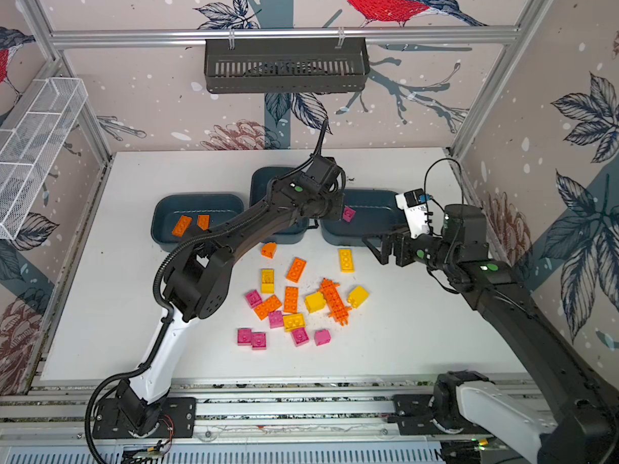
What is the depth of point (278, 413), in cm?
76.3
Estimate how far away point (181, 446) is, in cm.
71.4
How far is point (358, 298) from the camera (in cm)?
90.1
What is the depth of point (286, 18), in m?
0.97
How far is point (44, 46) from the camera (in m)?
0.96
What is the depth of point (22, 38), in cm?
89.3
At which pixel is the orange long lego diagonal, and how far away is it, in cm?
(272, 303), 89.7 cm
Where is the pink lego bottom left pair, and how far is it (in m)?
(259, 340), 0.849 m
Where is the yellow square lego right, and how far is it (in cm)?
(357, 298), 89.6 cm
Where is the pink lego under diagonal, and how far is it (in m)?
(276, 317), 0.872 m
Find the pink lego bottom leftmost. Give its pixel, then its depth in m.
(244, 336), 0.843 m
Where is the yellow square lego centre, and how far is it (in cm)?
(315, 302), 88.4 cm
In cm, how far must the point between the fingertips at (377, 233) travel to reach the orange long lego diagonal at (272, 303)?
30.4
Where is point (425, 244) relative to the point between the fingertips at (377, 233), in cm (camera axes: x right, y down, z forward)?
5.4, 0.6, -11.8
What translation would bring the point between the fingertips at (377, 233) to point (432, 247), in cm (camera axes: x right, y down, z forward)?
6.1, 1.0, -13.2
